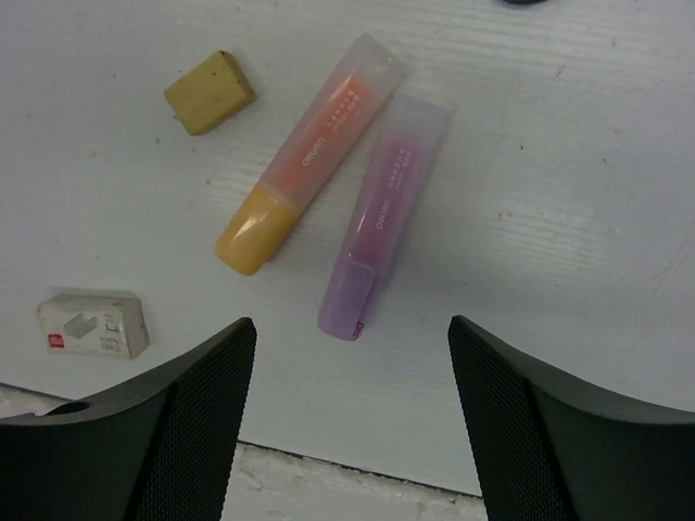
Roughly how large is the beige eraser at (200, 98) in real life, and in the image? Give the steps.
True size ≈ 3.3 cm
Endpoints: (177, 114), (241, 72)
Size in pixels = √((241 − 177)² + (114 − 72)²) = 77 px
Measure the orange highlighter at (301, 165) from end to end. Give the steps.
True size ≈ 11.6 cm
Endpoints: (230, 265), (387, 48)
Size in pixels = √((387 − 230)² + (265 − 48)²) = 268 px
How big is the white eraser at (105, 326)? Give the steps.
True size ≈ 5.6 cm
Endpoints: (42, 324), (146, 328)
Size in pixels = √((146 − 42)² + (328 − 324)²) = 104 px
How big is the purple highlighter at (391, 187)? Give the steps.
True size ≈ 11.4 cm
Endpoints: (336, 337), (424, 101)
Size in pixels = √((424 − 336)² + (337 − 101)²) = 252 px
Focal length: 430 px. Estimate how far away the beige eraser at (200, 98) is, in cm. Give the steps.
Distance from the camera = focal length × true size / size in pixels = 430 × 3.3 / 77 = 18.4 cm
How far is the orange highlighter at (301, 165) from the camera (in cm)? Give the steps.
Distance from the camera = focal length × true size / size in pixels = 430 × 11.6 / 268 = 18.6 cm
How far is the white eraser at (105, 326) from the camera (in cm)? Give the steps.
Distance from the camera = focal length × true size / size in pixels = 430 × 5.6 / 104 = 23.2 cm
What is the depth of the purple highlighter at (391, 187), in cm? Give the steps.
Distance from the camera = focal length × true size / size in pixels = 430 × 11.4 / 252 = 19.5 cm
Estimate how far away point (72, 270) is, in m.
0.236
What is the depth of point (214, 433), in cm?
10.8
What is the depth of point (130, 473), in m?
0.069
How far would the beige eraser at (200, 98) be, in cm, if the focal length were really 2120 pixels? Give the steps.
Distance from the camera = focal length × true size / size in pixels = 2120 × 3.3 / 77 = 90.9 cm
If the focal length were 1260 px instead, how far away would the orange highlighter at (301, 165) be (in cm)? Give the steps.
Distance from the camera = focal length × true size / size in pixels = 1260 × 11.6 / 268 = 54.5 cm
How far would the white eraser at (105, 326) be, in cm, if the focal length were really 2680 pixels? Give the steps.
Distance from the camera = focal length × true size / size in pixels = 2680 × 5.6 / 104 = 144.3 cm
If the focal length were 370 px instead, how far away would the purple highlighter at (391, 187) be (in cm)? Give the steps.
Distance from the camera = focal length × true size / size in pixels = 370 × 11.4 / 252 = 16.7 cm
